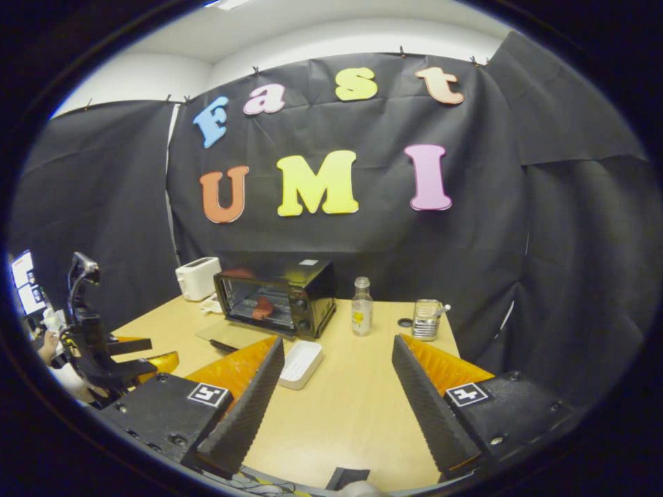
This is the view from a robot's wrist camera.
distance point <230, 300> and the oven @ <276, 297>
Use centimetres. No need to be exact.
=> approx 17 centimetres
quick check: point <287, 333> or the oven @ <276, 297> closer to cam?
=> point <287, 333>
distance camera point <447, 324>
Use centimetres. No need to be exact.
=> Looks like 56 centimetres.
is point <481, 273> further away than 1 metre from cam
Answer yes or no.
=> No.
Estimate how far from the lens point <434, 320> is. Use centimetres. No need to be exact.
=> That's 50 centimetres.
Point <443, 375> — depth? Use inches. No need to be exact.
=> Close to 3 inches.
